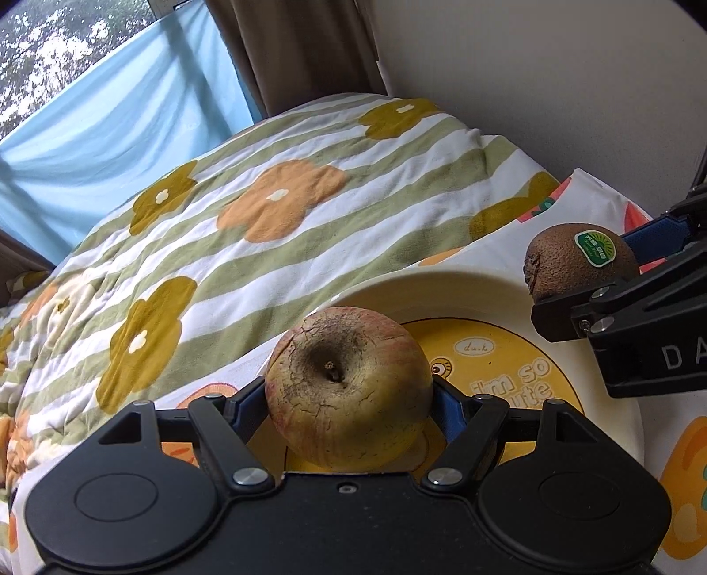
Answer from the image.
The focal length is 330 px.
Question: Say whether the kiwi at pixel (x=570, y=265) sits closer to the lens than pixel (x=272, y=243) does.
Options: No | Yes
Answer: Yes

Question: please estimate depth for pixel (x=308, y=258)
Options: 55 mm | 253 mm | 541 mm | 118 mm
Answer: 541 mm

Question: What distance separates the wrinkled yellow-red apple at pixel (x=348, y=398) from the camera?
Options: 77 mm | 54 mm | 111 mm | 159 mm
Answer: 111 mm

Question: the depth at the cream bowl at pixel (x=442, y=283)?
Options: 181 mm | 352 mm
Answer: 181 mm

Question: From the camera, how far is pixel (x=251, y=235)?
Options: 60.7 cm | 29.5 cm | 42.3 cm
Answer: 60.7 cm

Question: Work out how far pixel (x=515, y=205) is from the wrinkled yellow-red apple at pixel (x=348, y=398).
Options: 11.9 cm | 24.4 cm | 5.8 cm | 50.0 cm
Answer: 50.0 cm

